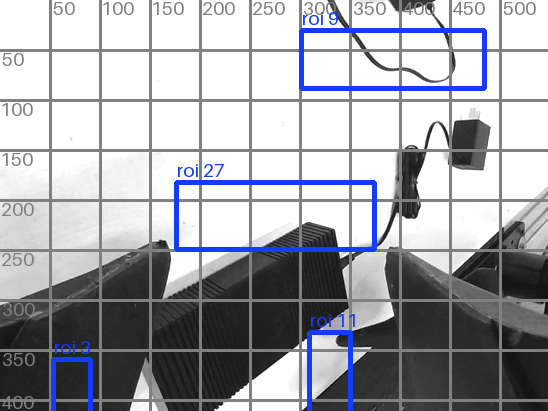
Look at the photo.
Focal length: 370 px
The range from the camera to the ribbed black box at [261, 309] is 221 millimetres.
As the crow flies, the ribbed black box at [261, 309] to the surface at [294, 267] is 34 millimetres.
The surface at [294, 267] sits 235 millimetres from the camera.
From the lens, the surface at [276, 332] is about 231 millimetres away.
